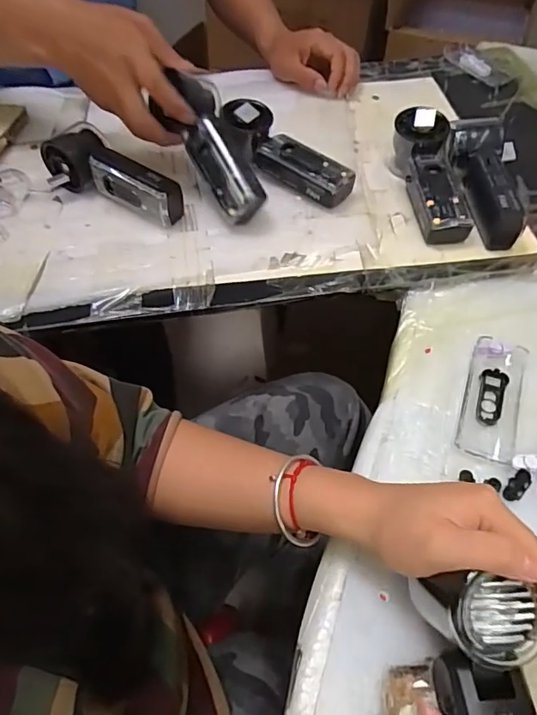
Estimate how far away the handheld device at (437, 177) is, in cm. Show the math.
Edge pixels: (412, 107), (445, 245)
Real size ≈ 14.8 cm
Size in pixels = √((445 − 412)² + (245 − 107)²) = 142 px
Focal length ≈ 500 px
Distance = focal length × real size ÷ size in pixels = 500 × 14.8 ÷ 142 = 52.1 cm
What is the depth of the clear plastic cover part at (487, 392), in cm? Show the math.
Edge pixels: (503, 344), (481, 457)
Real size ≈ 9.4 cm
Size in pixels = √((503 − 481)² + (457 − 344)²) = 115 px
Distance = focal length × real size ÷ size in pixels = 500 × 9.4 ÷ 115 = 40.9 cm
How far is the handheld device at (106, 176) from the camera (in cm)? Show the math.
Edge pixels: (42, 143), (183, 214)
Real size ≈ 16.5 cm
Size in pixels = √((183 − 42)² + (214 − 143)²) = 158 px
Distance = focal length × real size ÷ size in pixels = 500 × 16.5 ÷ 158 = 52.2 cm
